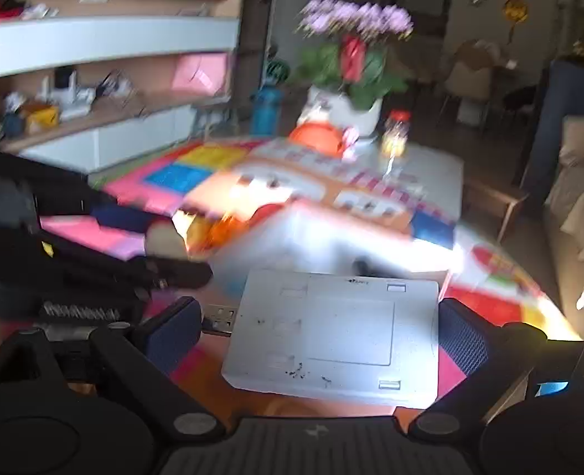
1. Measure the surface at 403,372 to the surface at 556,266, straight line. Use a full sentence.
As the crow flies, the surface at 403,372 to the surface at 556,266 is 1.68 m.
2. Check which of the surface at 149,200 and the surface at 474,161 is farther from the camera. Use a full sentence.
Between the surface at 149,200 and the surface at 474,161, the object deeper in the scene is the surface at 474,161.
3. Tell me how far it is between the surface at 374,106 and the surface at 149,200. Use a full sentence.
The distance from the surface at 374,106 to the surface at 149,200 is 0.96 m.
